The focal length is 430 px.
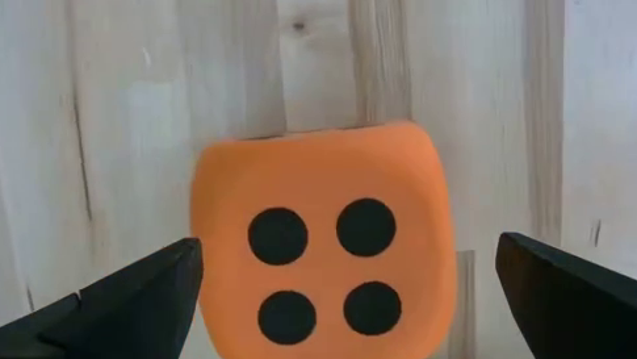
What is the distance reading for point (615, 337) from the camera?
0.230ft

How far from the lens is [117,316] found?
69 millimetres

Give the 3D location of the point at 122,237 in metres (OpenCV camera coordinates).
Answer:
(-0.092, 0.027, 0.202)

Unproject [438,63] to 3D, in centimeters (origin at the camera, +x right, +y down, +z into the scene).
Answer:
(5.5, -5.3, 19.6)

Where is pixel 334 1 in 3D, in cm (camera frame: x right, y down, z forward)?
(0.7, -7.9, 19.1)

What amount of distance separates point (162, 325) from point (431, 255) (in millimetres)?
76

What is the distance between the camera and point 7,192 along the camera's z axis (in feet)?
0.647

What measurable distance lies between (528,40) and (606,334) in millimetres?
160

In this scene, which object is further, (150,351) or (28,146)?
(28,146)

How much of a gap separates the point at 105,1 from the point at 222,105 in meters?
0.067

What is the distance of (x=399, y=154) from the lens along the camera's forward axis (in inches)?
4.89

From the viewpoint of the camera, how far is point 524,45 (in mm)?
196

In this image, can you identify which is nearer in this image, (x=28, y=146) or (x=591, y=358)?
(x=591, y=358)

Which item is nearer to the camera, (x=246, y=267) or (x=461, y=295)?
(x=246, y=267)

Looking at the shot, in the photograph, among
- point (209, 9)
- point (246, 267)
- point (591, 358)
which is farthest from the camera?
point (209, 9)

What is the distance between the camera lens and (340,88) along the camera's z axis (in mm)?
196

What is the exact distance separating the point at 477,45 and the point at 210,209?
0.145 meters

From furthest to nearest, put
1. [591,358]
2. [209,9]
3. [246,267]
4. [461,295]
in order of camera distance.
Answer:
[461,295], [209,9], [246,267], [591,358]

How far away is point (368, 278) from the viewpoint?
0.124 m

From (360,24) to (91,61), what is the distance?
0.121 m

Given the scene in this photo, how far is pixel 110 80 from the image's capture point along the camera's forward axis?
0.192 meters

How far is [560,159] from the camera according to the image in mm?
203

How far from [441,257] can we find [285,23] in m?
0.124
